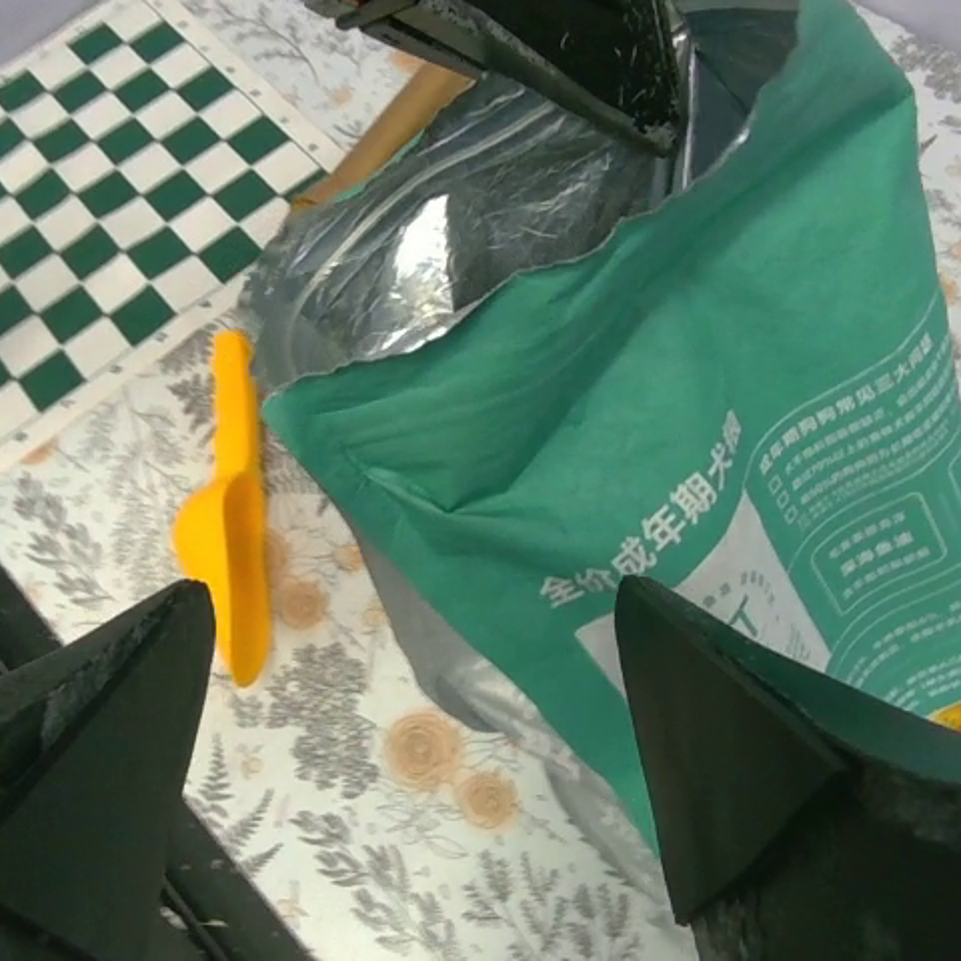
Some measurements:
Q: In the direction the fingers point, how far is the bag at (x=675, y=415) ahead of the jaws? No need to be exact. Don't use digits.
A: thirty-seven millimetres
Q: In the direction the fingers point, how far is the scoop ahead of the jaws? No need to be exact. Don't use digits.
A: two hundred two millimetres
Q: The bag, relative to the gripper: left side or right side?
A: right
Q: The scoop: left or right of the hand?
A: left
